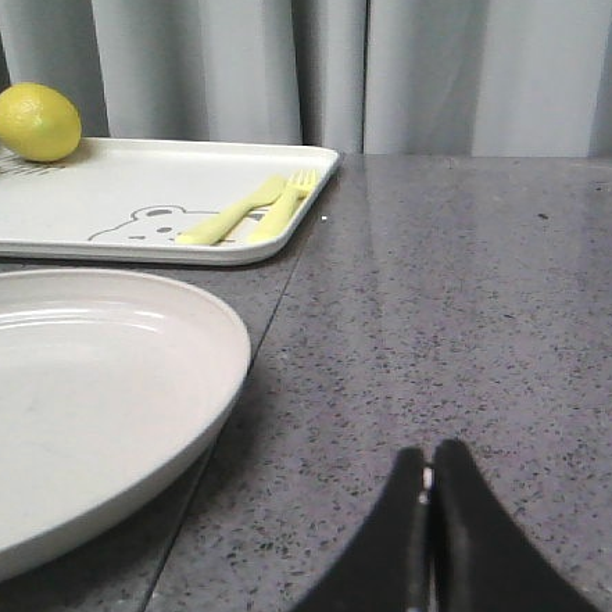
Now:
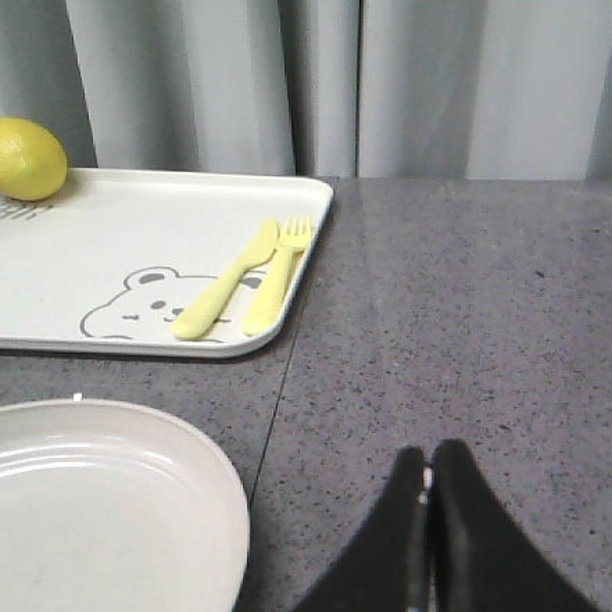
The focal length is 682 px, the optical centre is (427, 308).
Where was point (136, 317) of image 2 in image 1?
[142, 237]
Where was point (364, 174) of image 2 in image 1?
[369, 151]
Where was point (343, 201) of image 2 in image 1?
[348, 169]
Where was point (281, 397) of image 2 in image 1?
[284, 294]
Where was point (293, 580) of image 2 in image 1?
[292, 416]
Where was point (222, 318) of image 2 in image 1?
[227, 239]
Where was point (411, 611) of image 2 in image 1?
on the gripper
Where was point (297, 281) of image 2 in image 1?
[302, 212]
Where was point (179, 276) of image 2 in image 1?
[186, 212]
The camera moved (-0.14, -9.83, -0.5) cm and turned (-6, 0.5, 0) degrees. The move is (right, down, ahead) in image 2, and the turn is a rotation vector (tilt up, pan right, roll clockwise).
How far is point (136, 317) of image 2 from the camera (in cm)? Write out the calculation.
Same point in image 1: (142, 237)
Lens distortion: small
With the camera's turn undone = (142, 237) rotated by (6, -0.5, 0) degrees = (130, 163)
Parallax in y = 163 - 317 = -154 px
Pixels from centre = 163 - 308 = -145 px
Depth = (focal length × move down - pixels from centre × move ahead) / parallax = (682 × (-9.83) - (-145) × (-0.5)) / (-154) = (-6704.06 - 72.5) / (-154) = -6776.56 / (-154) = 44.0 cm
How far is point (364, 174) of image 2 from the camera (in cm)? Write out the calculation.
Same point in image 1: (369, 151)
Lens distortion: small
With the camera's turn undone = (369, 151) rotated by (6, -0.5, 0) degrees = (361, 73)
Parallax in y = 73 - 174 = -101 px
Pixels from centre = 73 - 308 = -235 px
Depth = (focal length × move down - pixels from centre × move ahead) / parallax = (682 × (-9.83) - (-235) × (-0.5)) / (-101) = (-6704.06 - 117.5) / (-101) = -6821.56 / (-101) = 67.5 cm
